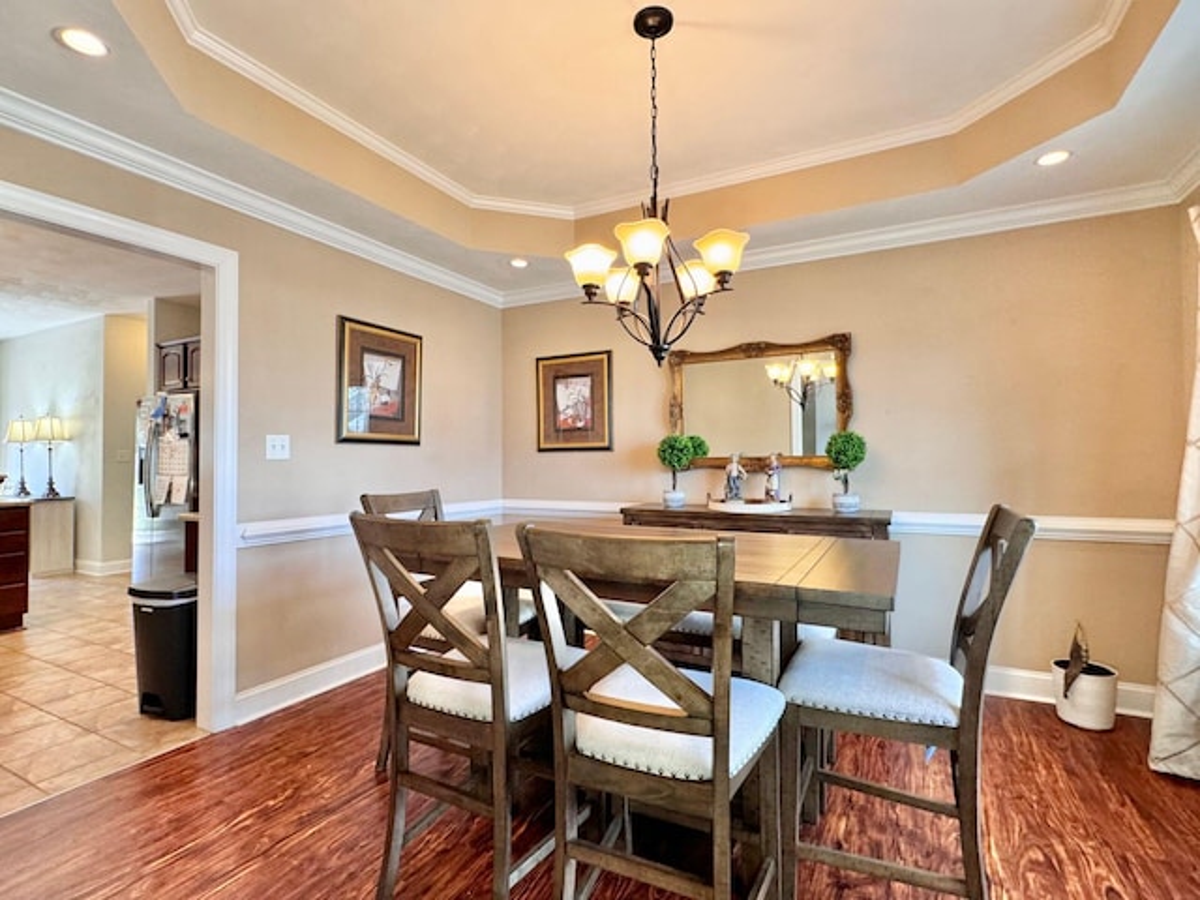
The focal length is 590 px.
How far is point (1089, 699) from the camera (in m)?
2.555
